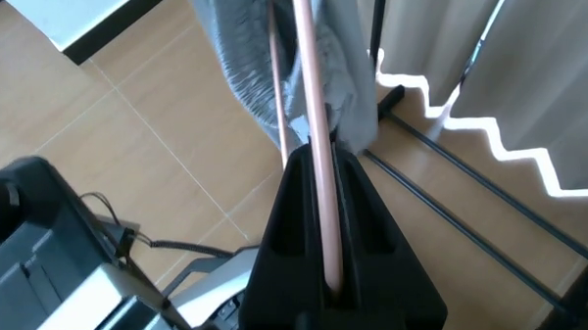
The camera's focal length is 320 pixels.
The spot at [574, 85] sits 689 millimeters from the camera.
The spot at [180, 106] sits 1215 millimeters from the camera.
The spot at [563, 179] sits 875 millimeters from the camera.
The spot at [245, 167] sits 1068 millimeters from the camera.
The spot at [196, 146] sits 1135 millimeters from the camera.
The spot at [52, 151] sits 1254 millimeters from the camera.
